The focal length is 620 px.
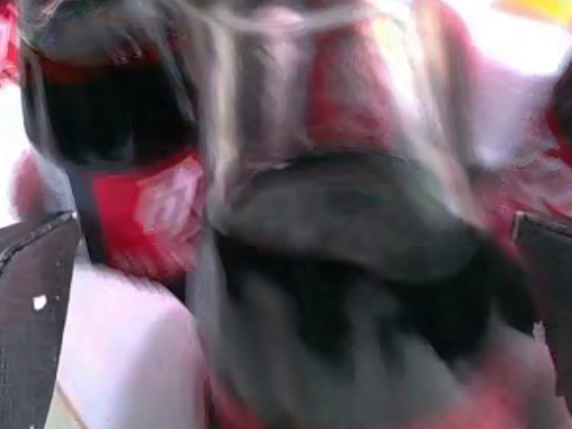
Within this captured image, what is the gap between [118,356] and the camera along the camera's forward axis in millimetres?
112

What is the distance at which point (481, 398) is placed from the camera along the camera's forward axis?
90mm

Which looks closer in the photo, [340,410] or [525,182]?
[340,410]

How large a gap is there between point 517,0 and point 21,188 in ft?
0.514

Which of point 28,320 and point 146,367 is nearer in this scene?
point 28,320

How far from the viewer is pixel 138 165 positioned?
0.421ft

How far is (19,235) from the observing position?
0.254 feet

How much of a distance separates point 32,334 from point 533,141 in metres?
0.110

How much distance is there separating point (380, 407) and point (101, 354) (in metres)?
0.054

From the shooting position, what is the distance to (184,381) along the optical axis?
0.110 metres

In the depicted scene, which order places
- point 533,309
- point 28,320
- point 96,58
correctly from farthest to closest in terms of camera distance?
point 96,58 → point 533,309 → point 28,320

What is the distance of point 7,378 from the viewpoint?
0.218 feet

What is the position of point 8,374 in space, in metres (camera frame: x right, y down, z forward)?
(-0.031, 0.018, 0.067)

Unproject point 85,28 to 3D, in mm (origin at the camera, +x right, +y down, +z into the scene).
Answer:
(-39, -37, 116)

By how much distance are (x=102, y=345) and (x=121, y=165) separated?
0.124ft

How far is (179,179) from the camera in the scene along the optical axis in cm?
13.4

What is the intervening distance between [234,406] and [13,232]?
41 mm

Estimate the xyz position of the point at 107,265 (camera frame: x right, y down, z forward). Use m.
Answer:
(-0.042, 0.012, 0.143)

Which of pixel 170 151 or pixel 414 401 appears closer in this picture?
pixel 414 401

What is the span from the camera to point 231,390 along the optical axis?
0.304 feet

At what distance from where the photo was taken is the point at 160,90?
0.404 ft

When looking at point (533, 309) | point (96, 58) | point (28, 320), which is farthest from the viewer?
point (96, 58)
